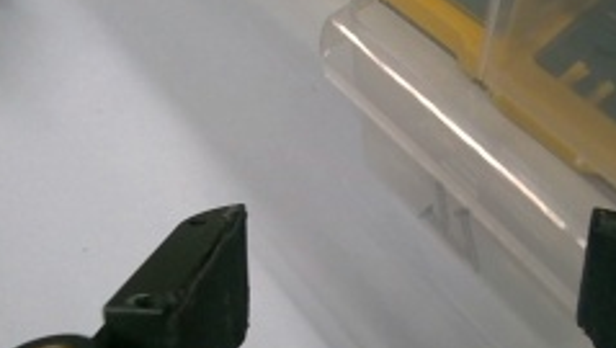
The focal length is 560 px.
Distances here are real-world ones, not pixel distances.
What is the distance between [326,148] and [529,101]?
9.3 cm

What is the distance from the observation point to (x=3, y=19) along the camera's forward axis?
32.3cm

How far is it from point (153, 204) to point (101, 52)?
3.92 inches

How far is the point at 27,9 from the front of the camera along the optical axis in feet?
1.069

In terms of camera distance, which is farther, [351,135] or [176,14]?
[176,14]

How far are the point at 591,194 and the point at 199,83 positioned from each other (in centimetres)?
19.1

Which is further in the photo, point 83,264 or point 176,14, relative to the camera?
point 176,14

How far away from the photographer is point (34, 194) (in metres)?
0.261

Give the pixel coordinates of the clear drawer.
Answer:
(588,112)

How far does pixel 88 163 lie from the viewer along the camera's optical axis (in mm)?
267

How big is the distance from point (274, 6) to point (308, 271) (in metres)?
0.155

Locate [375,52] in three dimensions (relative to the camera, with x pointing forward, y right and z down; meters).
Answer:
(0.150, 0.018, -0.032)

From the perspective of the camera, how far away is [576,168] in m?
0.238

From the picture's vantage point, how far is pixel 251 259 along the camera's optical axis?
0.234 m

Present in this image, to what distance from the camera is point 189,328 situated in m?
0.072

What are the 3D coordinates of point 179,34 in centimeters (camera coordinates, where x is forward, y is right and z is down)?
(30.5, -6.7, -7.3)

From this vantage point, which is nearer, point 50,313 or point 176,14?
point 50,313

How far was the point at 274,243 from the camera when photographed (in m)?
0.236
